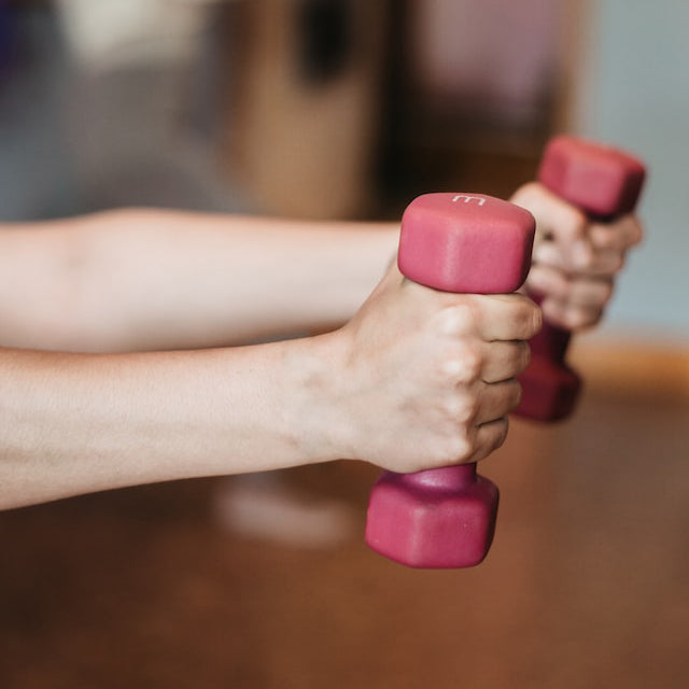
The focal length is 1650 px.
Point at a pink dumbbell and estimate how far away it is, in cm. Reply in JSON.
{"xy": [476, 268], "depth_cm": 70.2}
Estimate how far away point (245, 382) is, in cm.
72.3
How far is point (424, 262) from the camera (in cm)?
70.4
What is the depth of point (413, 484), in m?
0.76
